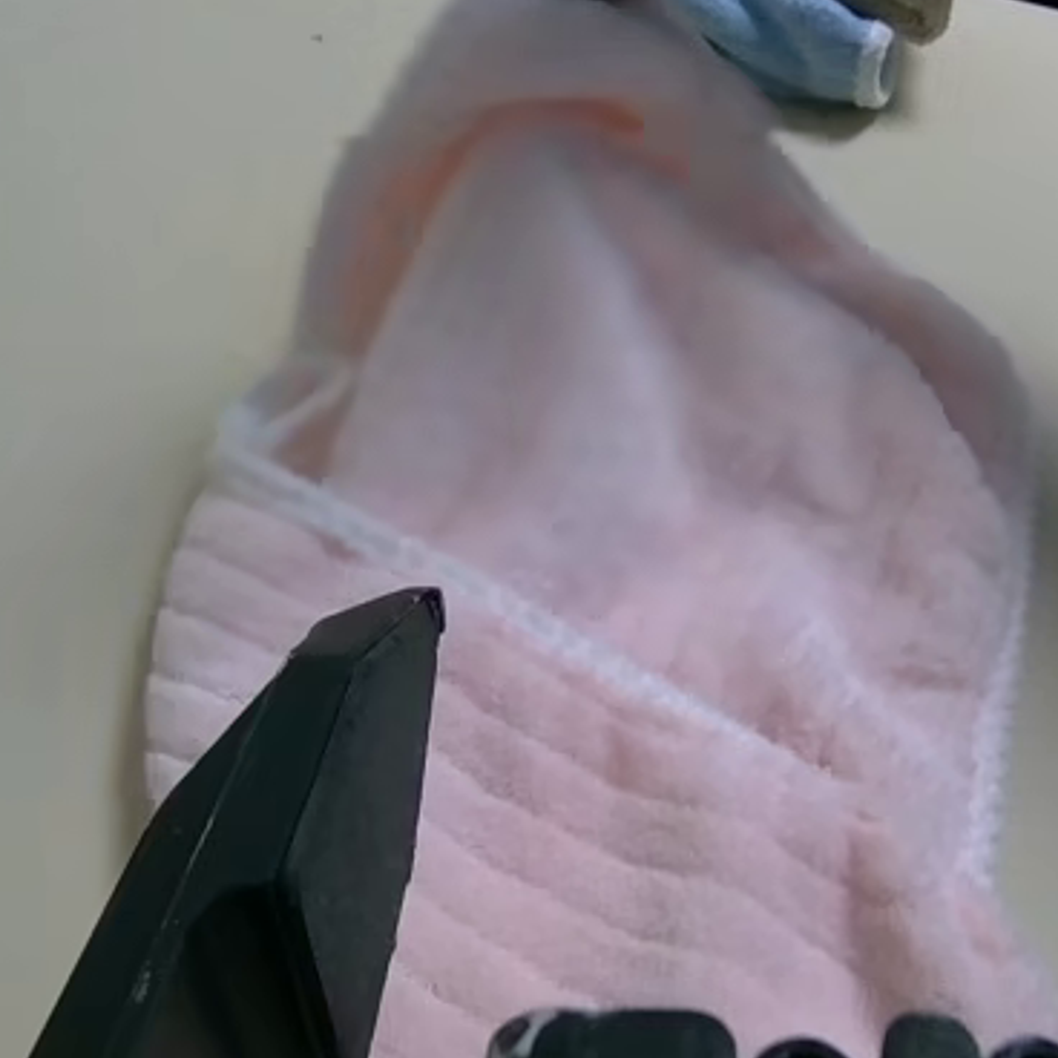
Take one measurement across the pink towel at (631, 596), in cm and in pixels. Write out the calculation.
Real span ≈ 20.5 cm
Opposite edges: (160, 618), (1025, 579)
Span in pixels = √((1025 − 160)² + (618 − 579)²) = 866 px
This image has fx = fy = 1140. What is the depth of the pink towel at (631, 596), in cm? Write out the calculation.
Distance from the camera = focal length × real span / span in pixels = 1140 × 20.5 / 866 = 27.0 cm
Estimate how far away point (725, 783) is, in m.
0.23
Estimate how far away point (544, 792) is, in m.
0.22
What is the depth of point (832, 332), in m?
0.34
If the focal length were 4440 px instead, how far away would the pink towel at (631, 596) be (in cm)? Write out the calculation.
Distance from the camera = focal length × real span / span in pixels = 4440 × 20.5 / 866 = 105.1 cm
